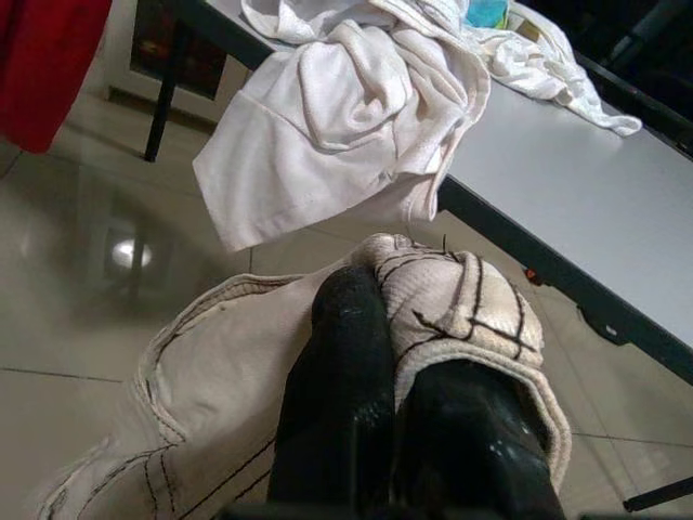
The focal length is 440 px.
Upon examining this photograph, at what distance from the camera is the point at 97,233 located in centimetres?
104.0

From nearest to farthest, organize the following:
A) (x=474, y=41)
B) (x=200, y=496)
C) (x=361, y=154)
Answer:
(x=200, y=496)
(x=361, y=154)
(x=474, y=41)

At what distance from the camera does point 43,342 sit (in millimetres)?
835

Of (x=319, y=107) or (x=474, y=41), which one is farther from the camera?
(x=474, y=41)

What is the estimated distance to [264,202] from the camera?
22.8 centimetres

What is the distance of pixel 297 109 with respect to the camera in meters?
0.221

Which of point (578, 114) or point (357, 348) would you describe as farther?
point (578, 114)

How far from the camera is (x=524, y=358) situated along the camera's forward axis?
0.207 ft

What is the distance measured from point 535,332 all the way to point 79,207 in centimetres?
121.8

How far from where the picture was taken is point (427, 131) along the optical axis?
220 mm

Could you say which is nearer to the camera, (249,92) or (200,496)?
(200,496)

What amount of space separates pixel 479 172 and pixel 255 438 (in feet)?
0.696

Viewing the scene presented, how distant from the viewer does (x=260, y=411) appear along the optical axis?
10.8 centimetres

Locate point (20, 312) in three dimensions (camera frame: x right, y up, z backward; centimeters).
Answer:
(-63.6, -9.6, -84.9)

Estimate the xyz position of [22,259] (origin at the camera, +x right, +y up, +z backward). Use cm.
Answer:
(-68.2, 0.7, -91.6)

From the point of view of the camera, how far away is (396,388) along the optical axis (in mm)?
61

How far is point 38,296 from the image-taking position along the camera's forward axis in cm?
88.4

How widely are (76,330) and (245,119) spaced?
83.4 cm

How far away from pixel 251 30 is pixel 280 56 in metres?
0.027

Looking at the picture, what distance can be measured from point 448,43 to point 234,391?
24.9 cm

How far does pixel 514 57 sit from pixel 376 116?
0.363 m

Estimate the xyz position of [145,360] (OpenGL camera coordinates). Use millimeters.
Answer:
(-66, -31, -142)

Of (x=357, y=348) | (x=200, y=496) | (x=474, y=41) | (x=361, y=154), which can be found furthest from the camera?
(x=474, y=41)
